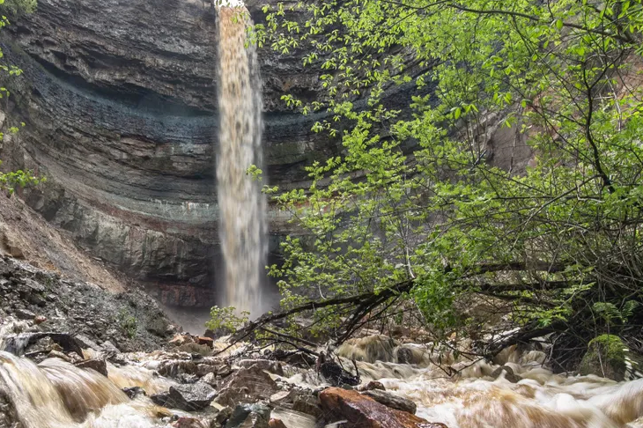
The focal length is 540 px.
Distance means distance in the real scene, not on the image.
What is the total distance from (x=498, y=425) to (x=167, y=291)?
18396 millimetres

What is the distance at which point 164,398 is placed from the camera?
14.5ft

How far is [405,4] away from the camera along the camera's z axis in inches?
290

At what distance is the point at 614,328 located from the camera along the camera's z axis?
22.7ft

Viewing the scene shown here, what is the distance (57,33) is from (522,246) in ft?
72.4

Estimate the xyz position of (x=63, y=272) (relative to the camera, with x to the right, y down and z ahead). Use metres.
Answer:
(-7.26, 1.61, 14.05)

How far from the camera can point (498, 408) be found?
5498mm

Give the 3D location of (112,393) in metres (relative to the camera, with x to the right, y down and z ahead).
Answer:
(-1.78, 1.52, 4.20)

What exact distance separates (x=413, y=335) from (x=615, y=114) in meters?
5.27

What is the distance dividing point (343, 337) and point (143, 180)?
17836mm

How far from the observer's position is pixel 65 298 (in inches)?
390

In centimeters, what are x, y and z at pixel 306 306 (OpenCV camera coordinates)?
(-25, 128, 736)

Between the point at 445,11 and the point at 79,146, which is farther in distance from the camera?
the point at 79,146

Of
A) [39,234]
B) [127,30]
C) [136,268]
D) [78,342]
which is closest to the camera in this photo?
[78,342]

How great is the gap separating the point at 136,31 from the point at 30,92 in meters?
6.74

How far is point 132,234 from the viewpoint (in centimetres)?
2041

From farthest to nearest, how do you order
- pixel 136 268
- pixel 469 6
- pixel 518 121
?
pixel 136 268 → pixel 518 121 → pixel 469 6

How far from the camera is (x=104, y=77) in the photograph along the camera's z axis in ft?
75.5

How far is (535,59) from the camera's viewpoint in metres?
6.64

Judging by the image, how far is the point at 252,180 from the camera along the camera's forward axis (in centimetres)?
2533

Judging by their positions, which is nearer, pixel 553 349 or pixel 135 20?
pixel 553 349

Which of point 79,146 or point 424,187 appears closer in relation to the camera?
point 424,187

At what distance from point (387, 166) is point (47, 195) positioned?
13.9m
